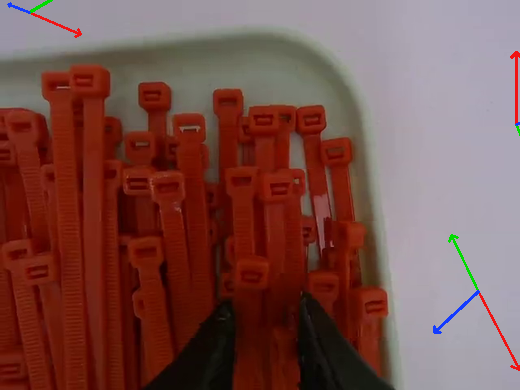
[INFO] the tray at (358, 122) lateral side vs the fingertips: Right.
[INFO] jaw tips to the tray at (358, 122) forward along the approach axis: 3.3 centimeters.
